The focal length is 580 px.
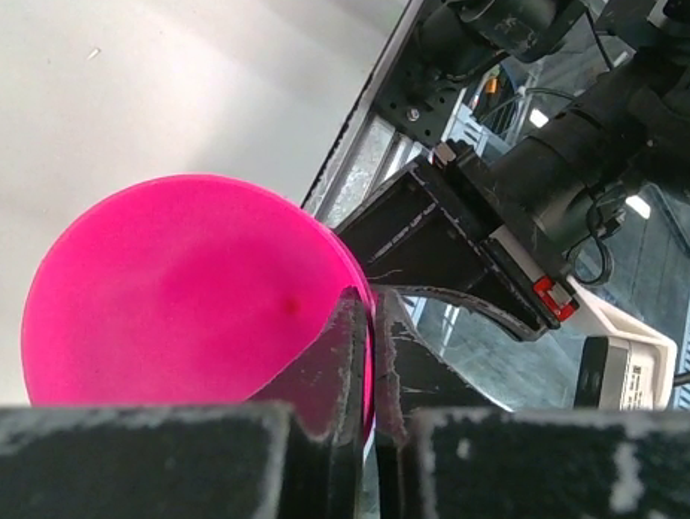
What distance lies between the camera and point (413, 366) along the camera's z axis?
93 millimetres

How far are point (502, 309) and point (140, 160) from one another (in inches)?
10.60

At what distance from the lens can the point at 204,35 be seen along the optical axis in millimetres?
438

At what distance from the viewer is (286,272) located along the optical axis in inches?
6.12

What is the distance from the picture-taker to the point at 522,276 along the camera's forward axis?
0.248 m

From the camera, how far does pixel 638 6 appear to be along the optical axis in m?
0.248

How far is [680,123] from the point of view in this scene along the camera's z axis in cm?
22.7

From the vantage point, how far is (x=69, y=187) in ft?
1.237

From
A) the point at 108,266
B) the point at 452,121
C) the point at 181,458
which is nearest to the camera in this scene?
the point at 181,458

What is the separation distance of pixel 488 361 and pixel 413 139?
0.675 ft

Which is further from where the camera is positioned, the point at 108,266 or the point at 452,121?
the point at 452,121

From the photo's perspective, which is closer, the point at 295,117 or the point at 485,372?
the point at 295,117

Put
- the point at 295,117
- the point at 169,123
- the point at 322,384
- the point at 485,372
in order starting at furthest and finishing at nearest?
the point at 485,372 → the point at 295,117 → the point at 169,123 → the point at 322,384

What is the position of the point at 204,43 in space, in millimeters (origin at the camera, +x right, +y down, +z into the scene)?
(-106, -163, 437)

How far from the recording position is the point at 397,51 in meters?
0.517

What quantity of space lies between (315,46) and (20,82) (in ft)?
0.728

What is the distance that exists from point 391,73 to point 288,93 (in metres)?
0.099

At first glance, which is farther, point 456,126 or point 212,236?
point 456,126

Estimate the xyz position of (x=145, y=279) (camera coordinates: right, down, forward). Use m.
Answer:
(-0.052, 0.005, 0.155)

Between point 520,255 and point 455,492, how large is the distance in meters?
0.228

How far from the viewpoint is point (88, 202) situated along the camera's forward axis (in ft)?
1.250

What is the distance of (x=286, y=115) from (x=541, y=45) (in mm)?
206

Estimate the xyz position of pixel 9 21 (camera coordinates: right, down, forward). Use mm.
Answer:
(-217, -154, 377)
